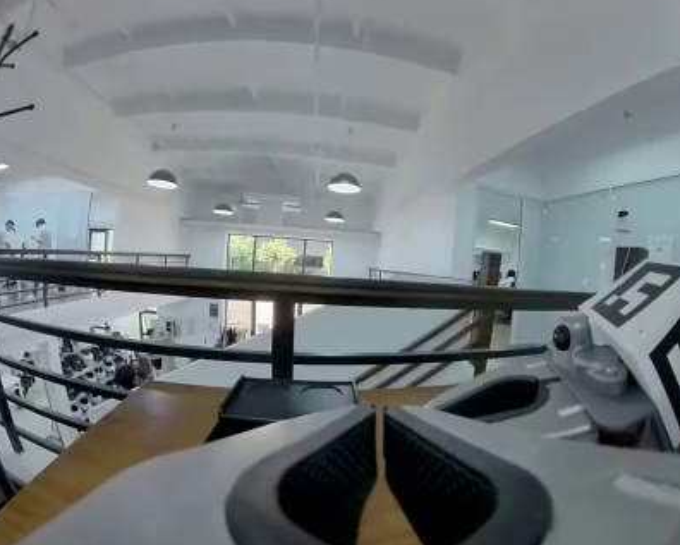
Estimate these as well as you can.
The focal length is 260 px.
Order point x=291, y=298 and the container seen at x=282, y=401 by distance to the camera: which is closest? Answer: the container seen at x=282, y=401
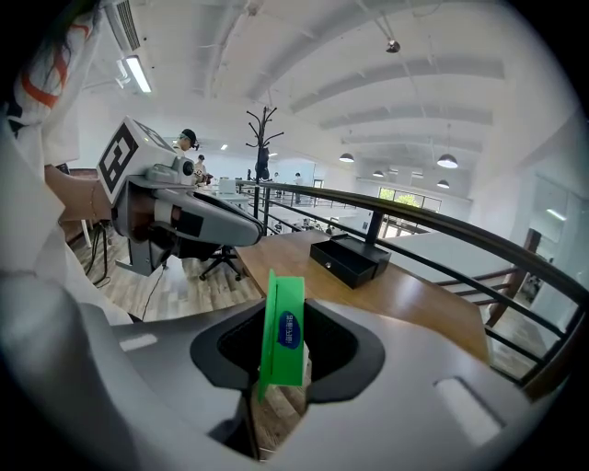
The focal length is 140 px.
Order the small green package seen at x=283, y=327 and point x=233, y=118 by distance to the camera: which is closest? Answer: the small green package seen at x=283, y=327
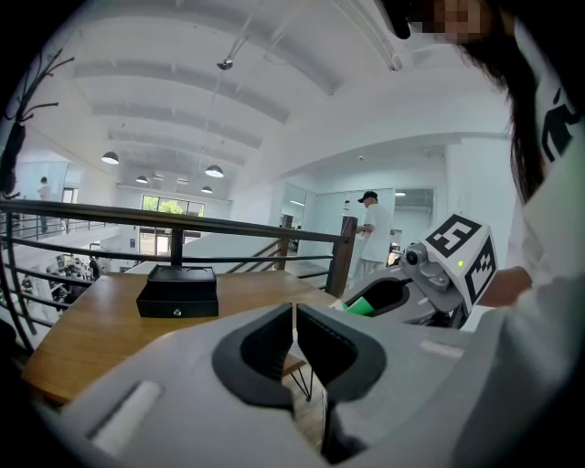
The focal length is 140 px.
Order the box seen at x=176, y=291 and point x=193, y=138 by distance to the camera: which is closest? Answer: the box seen at x=176, y=291
